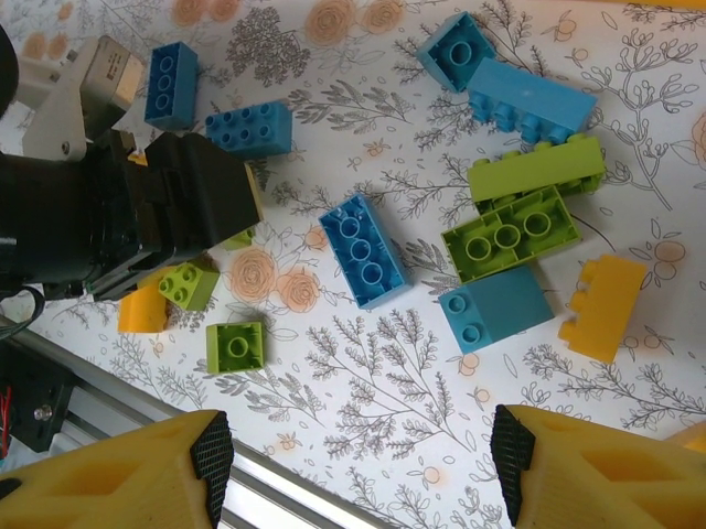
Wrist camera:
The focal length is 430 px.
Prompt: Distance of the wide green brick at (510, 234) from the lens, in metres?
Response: 0.231 m

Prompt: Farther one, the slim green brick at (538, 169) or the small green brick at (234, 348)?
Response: the small green brick

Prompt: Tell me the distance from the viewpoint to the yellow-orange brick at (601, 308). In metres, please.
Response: 0.196 m

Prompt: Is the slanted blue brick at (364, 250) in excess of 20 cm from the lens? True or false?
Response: true

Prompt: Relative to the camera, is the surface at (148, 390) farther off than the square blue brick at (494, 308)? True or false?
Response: true

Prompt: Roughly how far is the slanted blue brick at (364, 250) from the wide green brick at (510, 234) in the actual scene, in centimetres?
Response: 8.4 cm

